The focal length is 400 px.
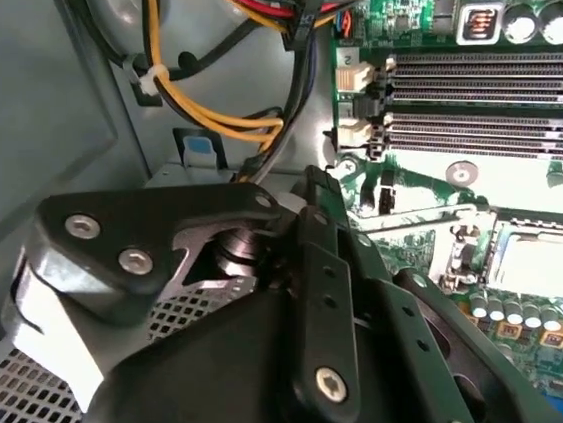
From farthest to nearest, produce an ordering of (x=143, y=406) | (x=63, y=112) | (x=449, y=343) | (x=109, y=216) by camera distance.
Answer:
(x=63, y=112) > (x=449, y=343) > (x=109, y=216) > (x=143, y=406)

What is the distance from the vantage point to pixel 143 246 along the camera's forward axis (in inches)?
2.98

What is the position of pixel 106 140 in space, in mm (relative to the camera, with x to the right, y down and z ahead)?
(-82, -33, 183)

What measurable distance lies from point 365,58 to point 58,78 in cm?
11.6

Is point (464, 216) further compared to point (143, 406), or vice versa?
point (464, 216)

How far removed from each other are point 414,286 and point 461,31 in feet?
0.24

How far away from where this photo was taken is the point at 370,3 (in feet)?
0.38

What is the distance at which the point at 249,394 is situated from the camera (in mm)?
65

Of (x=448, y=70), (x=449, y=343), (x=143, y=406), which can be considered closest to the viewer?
(x=143, y=406)

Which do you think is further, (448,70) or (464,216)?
(464,216)

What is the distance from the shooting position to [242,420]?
0.06m

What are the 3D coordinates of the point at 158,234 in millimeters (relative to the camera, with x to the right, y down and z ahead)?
(-25, 5, 80)

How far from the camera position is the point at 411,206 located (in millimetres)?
162

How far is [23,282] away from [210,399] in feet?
0.14

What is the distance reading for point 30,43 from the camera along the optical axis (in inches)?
5.37

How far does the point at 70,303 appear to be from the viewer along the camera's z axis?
0.07 metres

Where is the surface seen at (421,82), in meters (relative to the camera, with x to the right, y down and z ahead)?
(0.045, -0.042, 0.128)

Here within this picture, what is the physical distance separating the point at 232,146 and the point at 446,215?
0.10m

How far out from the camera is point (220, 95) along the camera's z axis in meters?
0.16

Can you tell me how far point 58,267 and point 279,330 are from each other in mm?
42

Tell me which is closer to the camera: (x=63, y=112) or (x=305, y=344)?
(x=305, y=344)

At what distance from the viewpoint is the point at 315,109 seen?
0.504 feet

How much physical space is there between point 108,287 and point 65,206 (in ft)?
0.07
